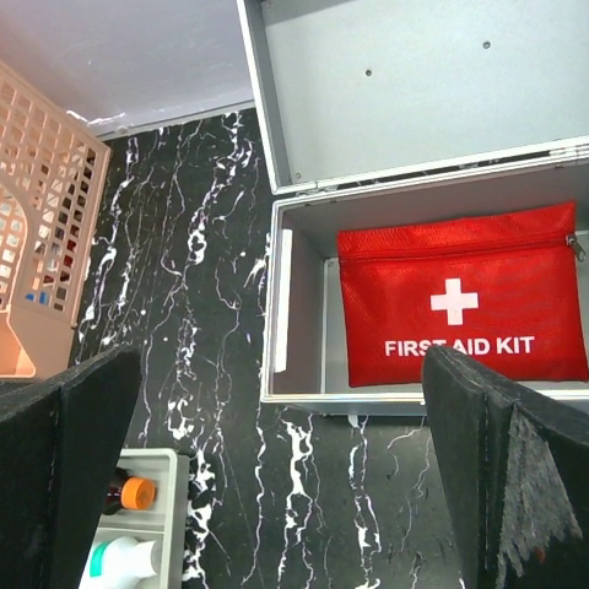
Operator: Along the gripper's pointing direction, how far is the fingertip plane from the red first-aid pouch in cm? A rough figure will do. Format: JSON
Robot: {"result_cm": 16}
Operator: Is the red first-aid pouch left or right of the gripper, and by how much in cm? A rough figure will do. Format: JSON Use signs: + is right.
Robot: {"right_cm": 15}
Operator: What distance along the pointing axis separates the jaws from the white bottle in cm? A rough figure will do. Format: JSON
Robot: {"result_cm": 1}
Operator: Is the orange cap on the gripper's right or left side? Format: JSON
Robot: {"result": "left"}
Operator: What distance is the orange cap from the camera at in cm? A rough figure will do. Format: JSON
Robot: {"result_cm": 45}
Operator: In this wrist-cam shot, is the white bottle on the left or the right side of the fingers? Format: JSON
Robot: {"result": "left"}
